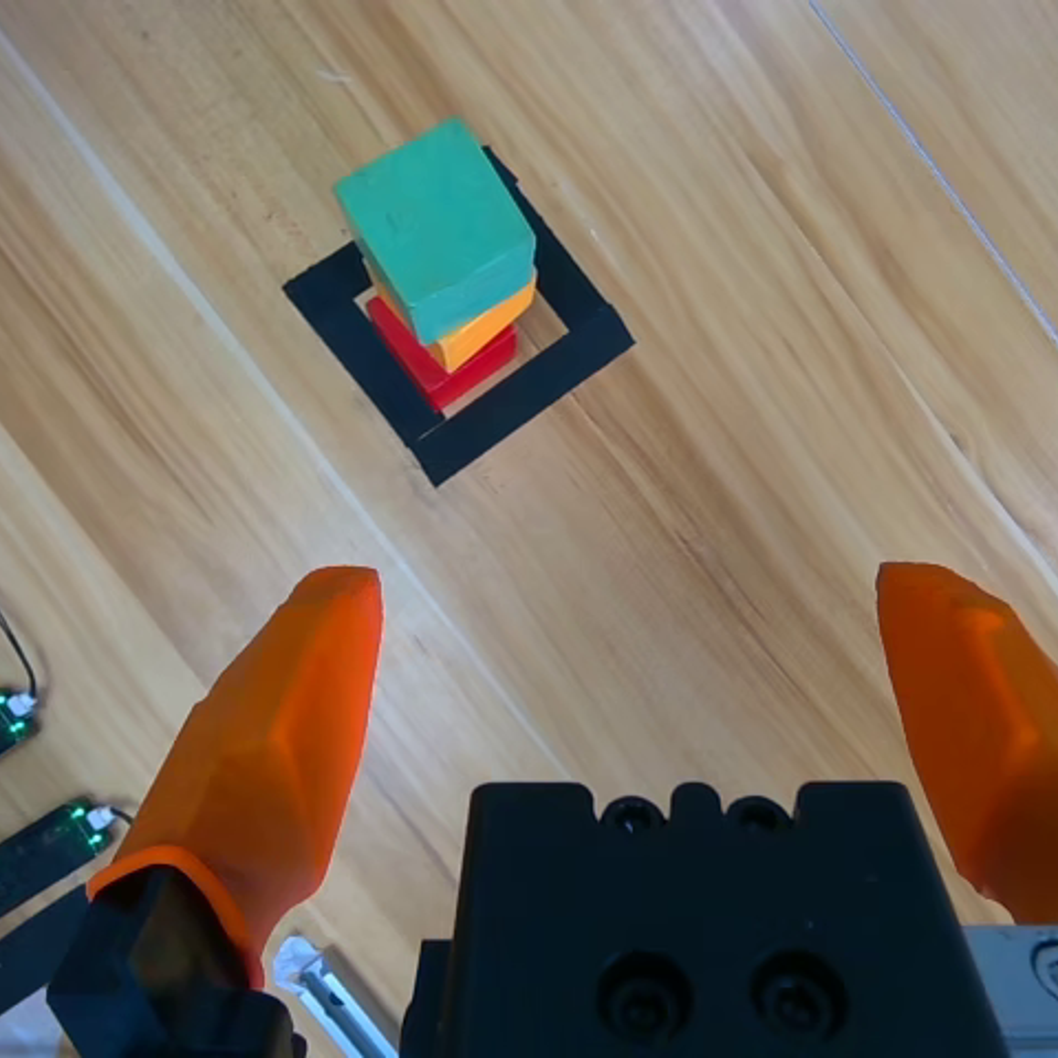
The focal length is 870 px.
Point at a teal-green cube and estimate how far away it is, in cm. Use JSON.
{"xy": [444, 232], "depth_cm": 23.4}
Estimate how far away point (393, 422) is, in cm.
34.9
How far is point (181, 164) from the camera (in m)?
0.343
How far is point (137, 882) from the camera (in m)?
0.077
